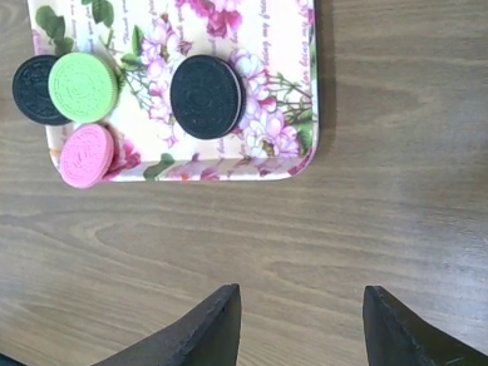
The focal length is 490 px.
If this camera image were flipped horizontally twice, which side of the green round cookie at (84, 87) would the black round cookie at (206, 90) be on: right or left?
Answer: Right.
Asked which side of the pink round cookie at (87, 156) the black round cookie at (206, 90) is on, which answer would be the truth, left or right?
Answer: Right.
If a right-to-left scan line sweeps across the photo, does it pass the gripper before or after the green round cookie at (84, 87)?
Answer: Before.
